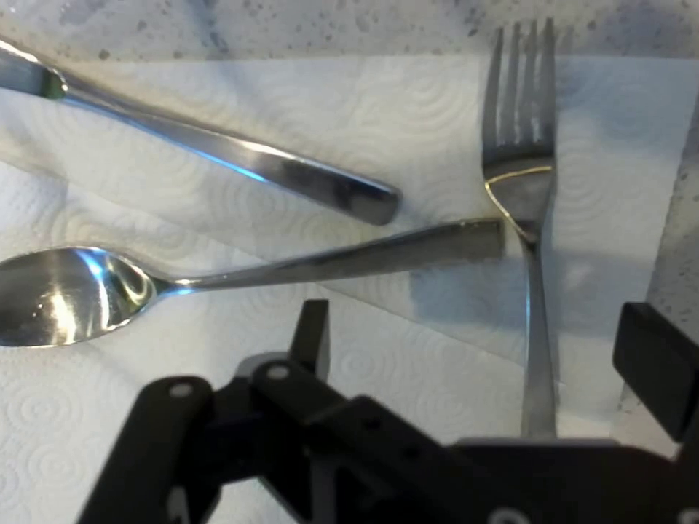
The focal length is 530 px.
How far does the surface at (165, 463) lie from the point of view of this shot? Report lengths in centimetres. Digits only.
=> 9
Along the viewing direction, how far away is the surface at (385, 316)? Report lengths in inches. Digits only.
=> 9
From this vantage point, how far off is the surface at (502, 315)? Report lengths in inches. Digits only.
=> 9
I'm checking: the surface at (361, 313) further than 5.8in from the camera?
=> yes
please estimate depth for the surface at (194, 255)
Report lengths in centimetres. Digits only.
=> 21
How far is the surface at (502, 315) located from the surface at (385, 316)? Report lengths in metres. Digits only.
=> 0.05
